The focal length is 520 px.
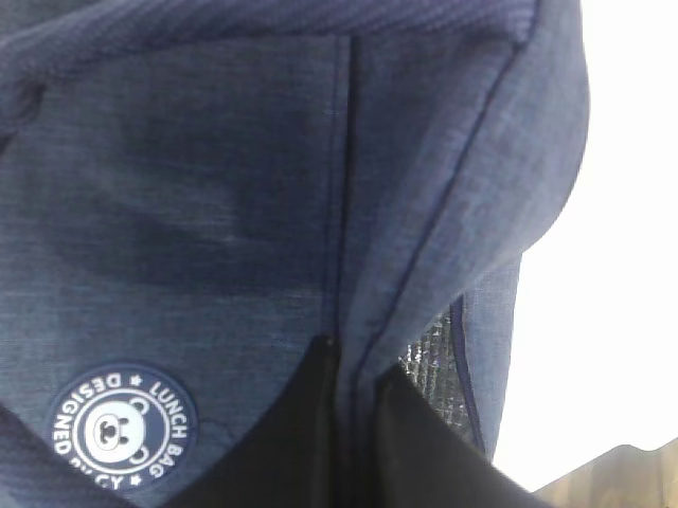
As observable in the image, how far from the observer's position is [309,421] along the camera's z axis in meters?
0.082

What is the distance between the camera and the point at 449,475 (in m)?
0.068

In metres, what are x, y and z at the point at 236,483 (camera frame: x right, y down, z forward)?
(-0.013, 0.031, 0.066)

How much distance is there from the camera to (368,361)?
0.305 feet

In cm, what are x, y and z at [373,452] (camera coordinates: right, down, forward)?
(0.5, 3.1, 7.6)

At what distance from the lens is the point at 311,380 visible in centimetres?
9.5

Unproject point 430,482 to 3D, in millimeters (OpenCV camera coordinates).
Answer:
(12, 31, 66)

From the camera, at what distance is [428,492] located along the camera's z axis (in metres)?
0.063

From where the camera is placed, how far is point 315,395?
90 millimetres

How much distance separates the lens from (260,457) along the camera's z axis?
7.2 centimetres

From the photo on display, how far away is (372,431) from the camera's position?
0.266ft

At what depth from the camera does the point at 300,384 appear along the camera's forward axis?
9.4cm
